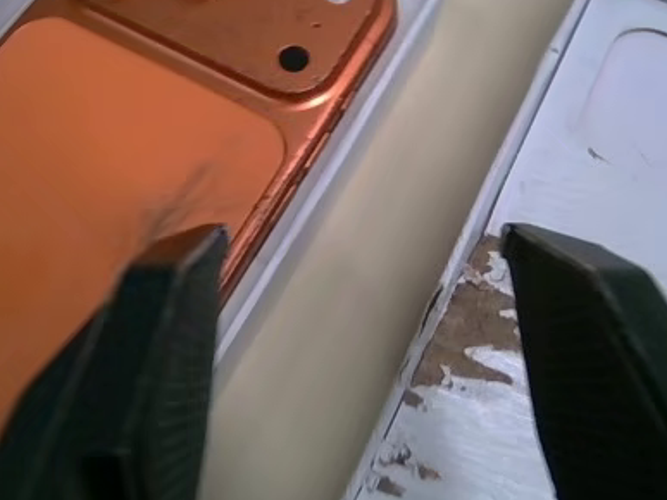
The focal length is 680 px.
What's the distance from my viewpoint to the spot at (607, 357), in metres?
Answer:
0.070 m
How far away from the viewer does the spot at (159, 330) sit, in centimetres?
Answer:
6.8 cm
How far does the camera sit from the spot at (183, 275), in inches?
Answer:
3.0 in
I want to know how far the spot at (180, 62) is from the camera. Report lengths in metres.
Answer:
0.160 m
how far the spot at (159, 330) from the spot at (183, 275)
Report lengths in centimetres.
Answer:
1.0 cm
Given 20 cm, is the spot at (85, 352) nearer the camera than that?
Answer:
yep
